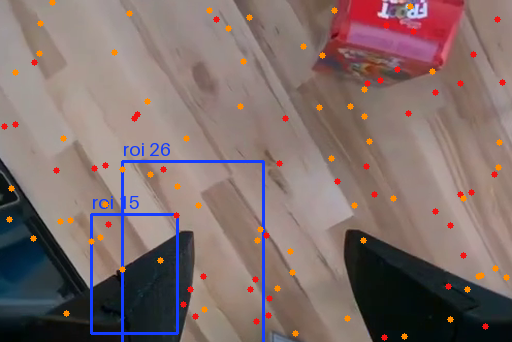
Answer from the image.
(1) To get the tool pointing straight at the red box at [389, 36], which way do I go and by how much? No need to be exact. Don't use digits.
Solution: right: eighty millimetres; up: seventy millimetres
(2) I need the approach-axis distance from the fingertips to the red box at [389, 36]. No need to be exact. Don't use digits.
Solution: one hundred twenty-eight millimetres
